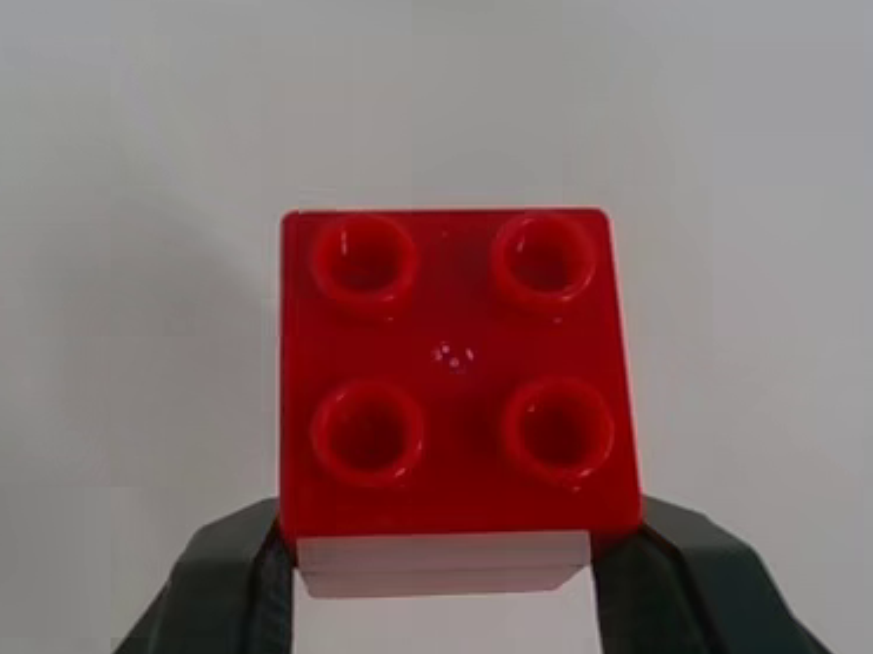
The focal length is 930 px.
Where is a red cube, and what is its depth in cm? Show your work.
Pixel: (455, 375)
Opposite edges: (282, 404), (632, 400)
Size in pixels = sqrt((632 - 282)^2 + (404 - 400)^2) = 350 px
Physical size ≈ 3.2 cm
Distance = focal length * physical size / size in pixels = 930 * 3.2 / 350 = 8.5 cm
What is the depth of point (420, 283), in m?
0.088
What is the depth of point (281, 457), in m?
0.083
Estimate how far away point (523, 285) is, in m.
0.086
